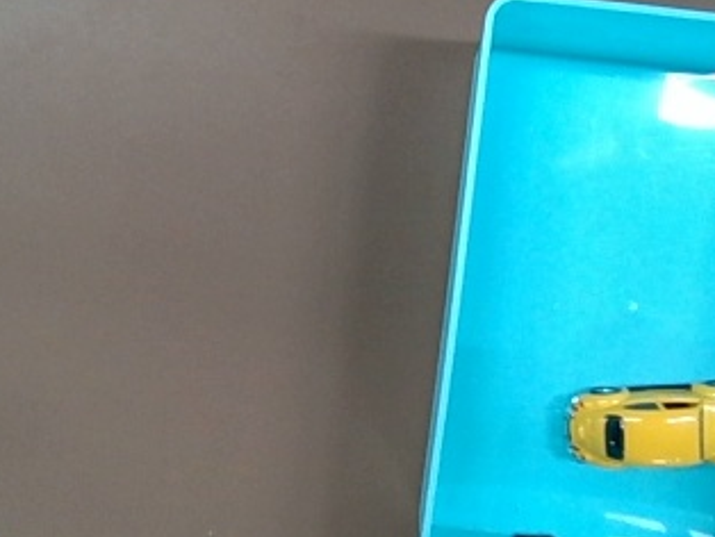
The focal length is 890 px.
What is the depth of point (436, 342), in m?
0.529
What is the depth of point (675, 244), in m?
0.519
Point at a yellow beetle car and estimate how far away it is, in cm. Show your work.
Position in the image: (661, 424)
Edges: (659, 388), (663, 467)
Size in the image = sqrt((663 - 659)^2 + (467 - 388)^2) = 79 px
Physical size ≈ 4.5 cm
Distance = focal length * physical size / size in the image = 890 * 4.5 / 79 = 50.7 cm
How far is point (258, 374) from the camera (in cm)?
53.5
